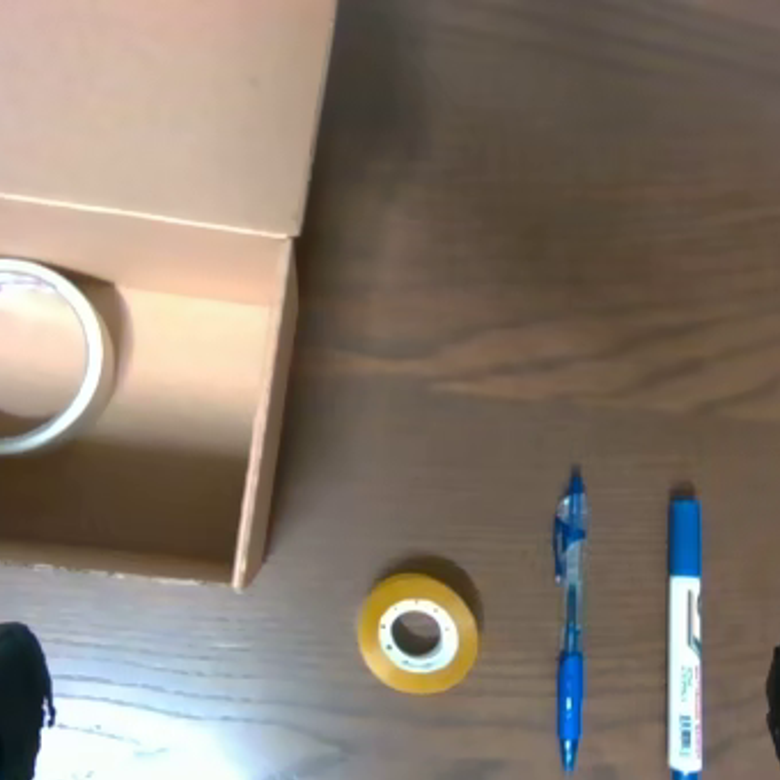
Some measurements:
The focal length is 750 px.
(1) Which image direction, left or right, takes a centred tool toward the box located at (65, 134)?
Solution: left
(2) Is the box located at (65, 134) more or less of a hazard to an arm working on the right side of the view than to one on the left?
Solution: less
